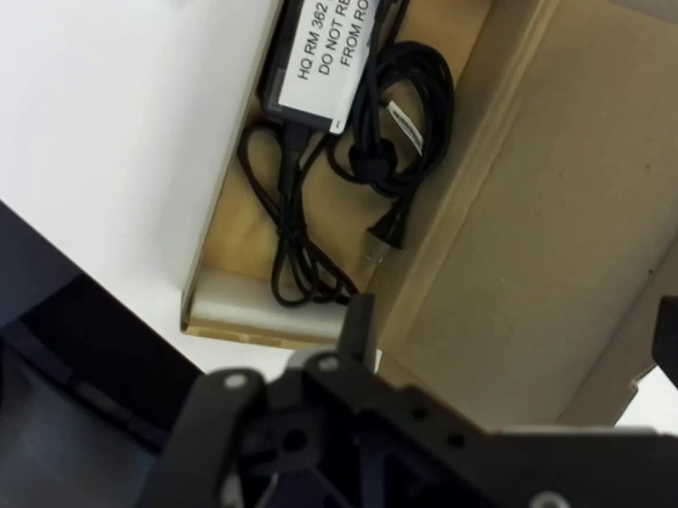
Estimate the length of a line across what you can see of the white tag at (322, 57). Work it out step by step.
Actual size ≈ 3.5 cm
Opposite edges: (291, 50), (364, 68)
Size in the image = √((364 − 291)² + (68 − 50)²) = 75 px
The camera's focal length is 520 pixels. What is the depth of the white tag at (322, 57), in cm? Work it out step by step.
Distance = focal length × actual size ÷ size in the image = 520 × 3.5 ÷ 75 = 24.3 cm
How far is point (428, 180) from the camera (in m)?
0.328
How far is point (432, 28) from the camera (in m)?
0.294
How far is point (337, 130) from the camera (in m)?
0.262
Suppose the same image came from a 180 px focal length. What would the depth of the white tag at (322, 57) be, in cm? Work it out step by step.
Distance = focal length × actual size ÷ size in the image = 180 × 3.5 ÷ 75 = 8.4 cm
